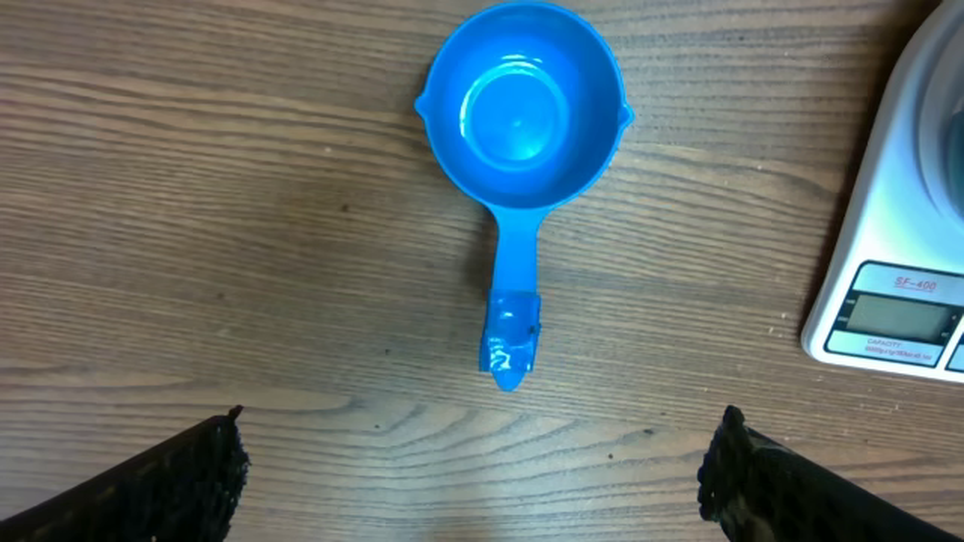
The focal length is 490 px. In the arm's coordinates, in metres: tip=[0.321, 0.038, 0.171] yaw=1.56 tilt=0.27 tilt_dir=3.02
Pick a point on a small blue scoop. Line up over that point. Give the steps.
Small blue scoop: pixel (523, 110)
Spot straight below the gripper: (472, 272)
Error right in the picture: about 0.025 m
Error up in the picture: about 0.085 m
Picture right, in the arm's axes = (cos(yaw), sin(yaw)) = (cos(1.56), sin(1.56)) = (0.011, 1.000)
Picture up, in the arm's axes = (-sin(yaw), cos(yaw)) = (-1.000, 0.011)
Move = error right * picture right + error up * picture up = 0.025 * (0.011, 1.000) + 0.085 * (-1.000, 0.011) = (-0.085, 0.026) m
Goal = tip + move = (0.321, 0.038) + (-0.085, 0.026) = (0.236, 0.064) m
Distance to move = sqrt((-0.085)^2 + 0.026^2) = 0.089 m
Lined up before moving (within 0.02 m)? 0.089 >= 0.02, so no
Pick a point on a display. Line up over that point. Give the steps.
Display: pixel (889, 316)
Spot straight below the gripper: (472, 272)
Error right in the picture: about 0.228 m
Error up in the picture: about -0.020 m
Picture right, in the arm's axes = (cos(yaw), sin(yaw)) = (cos(1.56), sin(1.56)) = (0.011, 1.000)
Picture up, in the arm's axes = (-sin(yaw), cos(yaw)) = (-1.000, 0.011)
Move = error right * picture right + error up * picture up = 0.228 * (0.011, 1.000) + (-0.020) * (-1.000, 0.011) = (0.023, 0.228) m
Goal = tip + move = (0.321, 0.038) + (0.023, 0.228) = (0.344, 0.266) m
Distance to move = sqrt(0.023^2 + 0.228^2) = 0.229 m
Lined up before moving (within 0.02 m)? 0.229 >= 0.02, so no
